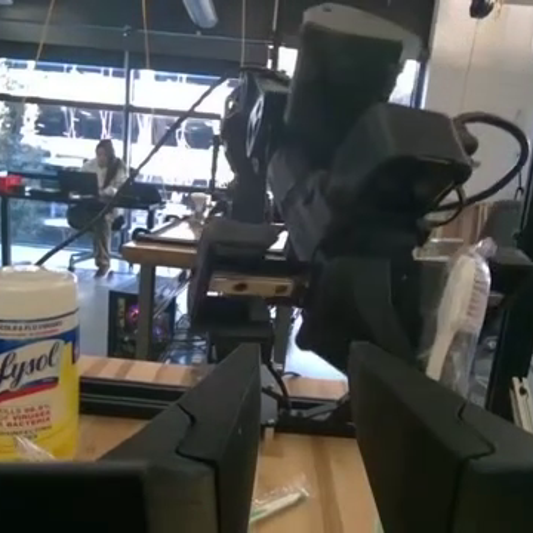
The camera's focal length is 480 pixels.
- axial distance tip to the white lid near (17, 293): 12.9 inches.
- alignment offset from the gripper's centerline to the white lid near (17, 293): Left by 9.9 inches, then down by 4.8 inches.
